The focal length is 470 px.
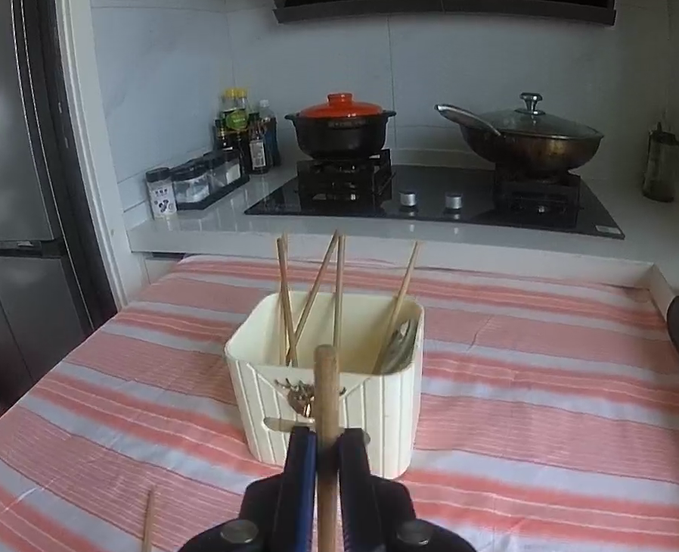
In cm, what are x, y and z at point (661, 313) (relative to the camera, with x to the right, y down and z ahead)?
(51.1, 4.7, 60.8)

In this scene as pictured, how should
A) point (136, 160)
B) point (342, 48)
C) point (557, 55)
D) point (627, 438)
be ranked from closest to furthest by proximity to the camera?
point (627, 438) < point (136, 160) < point (557, 55) < point (342, 48)

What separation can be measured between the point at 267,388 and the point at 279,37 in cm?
117.5

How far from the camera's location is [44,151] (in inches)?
32.82

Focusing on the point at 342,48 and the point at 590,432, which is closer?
the point at 590,432

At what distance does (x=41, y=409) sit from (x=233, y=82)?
112.5 cm

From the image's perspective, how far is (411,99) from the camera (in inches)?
47.87

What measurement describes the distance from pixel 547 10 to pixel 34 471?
1.337 metres

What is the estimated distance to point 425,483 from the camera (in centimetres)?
38.9

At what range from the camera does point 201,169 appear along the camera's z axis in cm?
103.3

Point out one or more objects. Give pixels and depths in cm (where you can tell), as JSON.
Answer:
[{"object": "cloth", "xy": [104, 493], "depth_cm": 38.5}, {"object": "cream utensil holder", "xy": [382, 413], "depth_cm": 36.1}, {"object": "wooden chopstick", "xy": [326, 475]}]

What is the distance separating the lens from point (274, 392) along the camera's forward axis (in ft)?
1.232

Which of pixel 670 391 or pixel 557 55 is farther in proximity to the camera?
pixel 557 55

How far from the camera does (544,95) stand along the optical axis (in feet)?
3.595

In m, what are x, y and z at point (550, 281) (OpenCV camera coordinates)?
(0.351, 0.004, 0.717)

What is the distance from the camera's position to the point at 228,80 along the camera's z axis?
1.290m

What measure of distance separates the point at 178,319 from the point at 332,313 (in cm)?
32.2

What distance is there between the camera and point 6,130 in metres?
0.860
